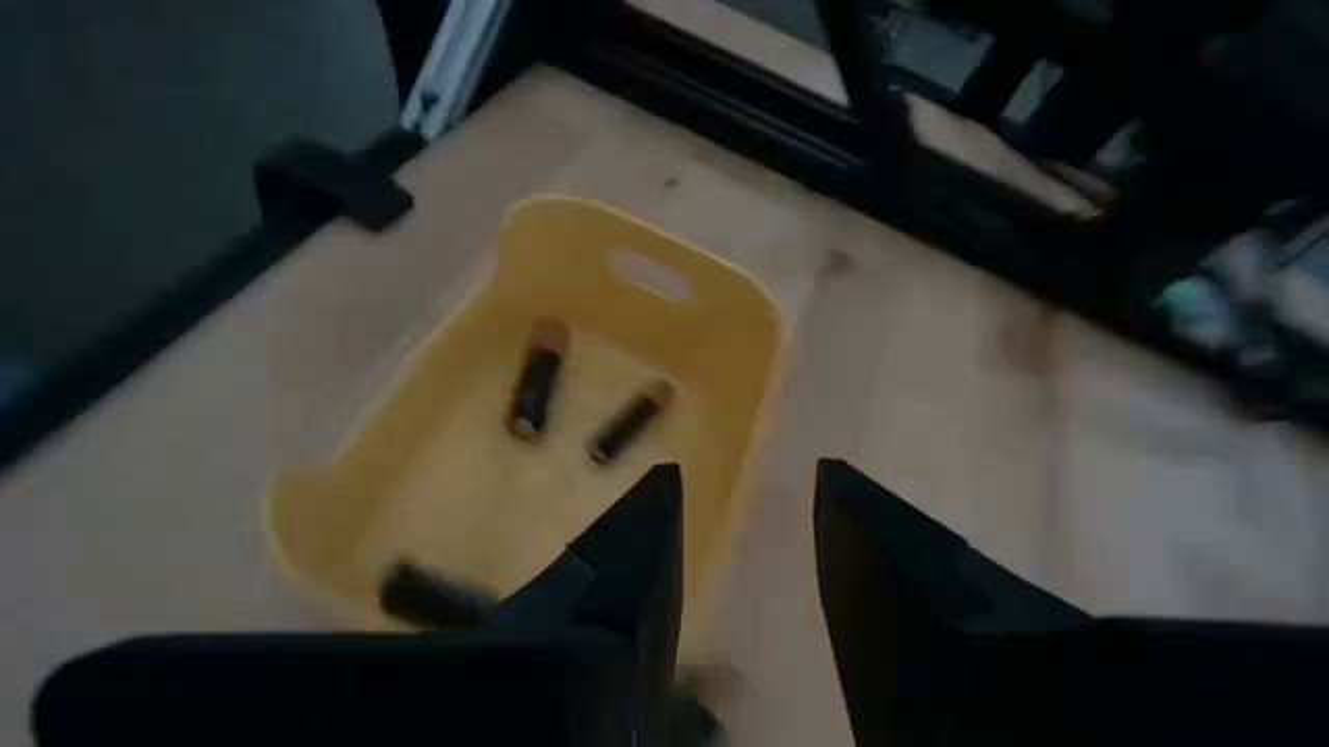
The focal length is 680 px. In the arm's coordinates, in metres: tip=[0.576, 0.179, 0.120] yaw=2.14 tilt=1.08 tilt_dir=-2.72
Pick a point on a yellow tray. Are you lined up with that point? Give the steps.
Yellow tray: at (545, 424)
Spot straight below the gripper: (603, 688)
Offset right in the image ≈ -0.027 m
Offset up in the image ≈ 0.082 m
Image right, in the arm's axes = (cos(yaw), sin(yaw)) = (cos(2.14), sin(2.14)) = (-0.539, 0.842)
Image up, in the arm's axes = (-sin(yaw), cos(yaw)) = (-0.842, -0.539)
Move = offset right · image right + offset up · image up = -0.027 · (-0.539, 0.842) + 0.082 · (-0.842, -0.539) = (-0.054, -0.067) m
Target = tip + move = (0.576, 0.179) + (-0.054, -0.067) = (0.522, 0.112) m
Distance to move = √((-0.054)² + (-0.067)²) = 0.086 m
Lined up (within 0.02 m)? 0.086 ≥ 0.02, so no
